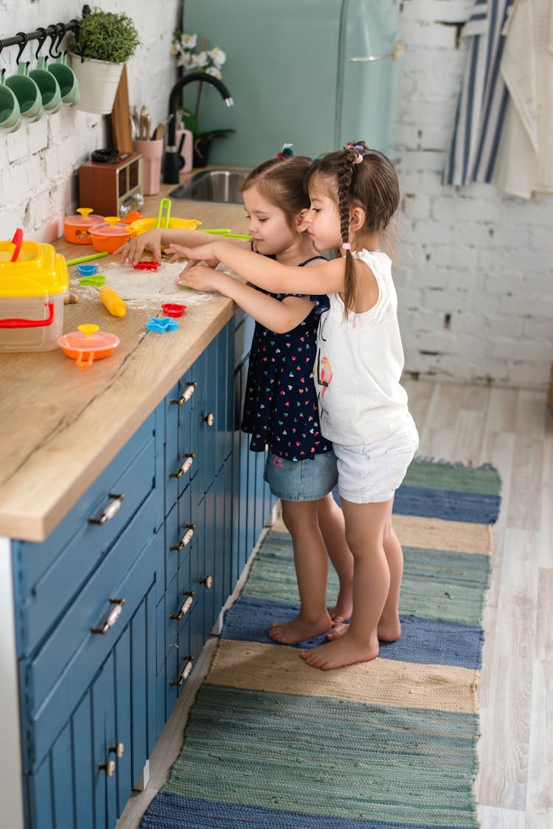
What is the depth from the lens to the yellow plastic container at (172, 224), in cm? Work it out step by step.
Edges: (128, 228), (199, 221)
True size across the line of sight ≈ 18.7 cm
Apparent size = √((199 - 128)² + (228 - 221)²) = 71 px
Focal length ≈ 990 px
Distance from the camera = focal length · true size / apparent size = 990 · 18.7 / 71 = 260.7 cm
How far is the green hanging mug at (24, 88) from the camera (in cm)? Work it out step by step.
Edges: (17, 66), (41, 118)
True size across the line of sight ≈ 12.4 cm
Apparent size = √((41 - 17)² + (118 - 66)²) = 57 px
Distance from the camera = focal length · true size / apparent size = 990 · 12.4 / 57 = 215.4 cm
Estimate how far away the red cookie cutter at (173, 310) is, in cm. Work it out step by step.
Edges: (161, 309), (185, 311)
True size across the line of sight ≈ 4.9 cm
Apparent size = √((185 - 161)² + (311 - 309)²) = 24 px
Distance from the camera = focal length · true size / apparent size = 990 · 4.9 / 24 = 202.1 cm
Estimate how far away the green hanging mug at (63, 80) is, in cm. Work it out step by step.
Edges: (55, 58), (75, 105)
True size across the line of sight ≈ 12.5 cm
Apparent size = √((75 - 55)² + (105 - 58)²) = 51 px
Distance from the camera = focal length · true size / apparent size = 990 · 12.5 / 51 = 242.6 cm
